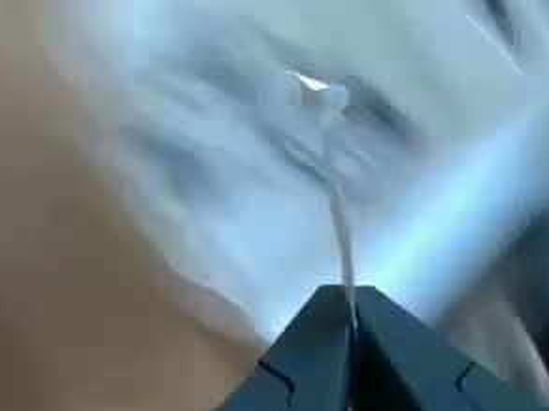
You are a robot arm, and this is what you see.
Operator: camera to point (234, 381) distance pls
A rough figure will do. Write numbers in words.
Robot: twenty-six centimetres
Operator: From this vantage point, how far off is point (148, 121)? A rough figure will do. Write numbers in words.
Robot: twenty-five centimetres
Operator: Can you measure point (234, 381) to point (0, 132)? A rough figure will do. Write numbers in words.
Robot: thirteen centimetres
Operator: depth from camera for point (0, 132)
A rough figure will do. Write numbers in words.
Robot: twenty-two centimetres
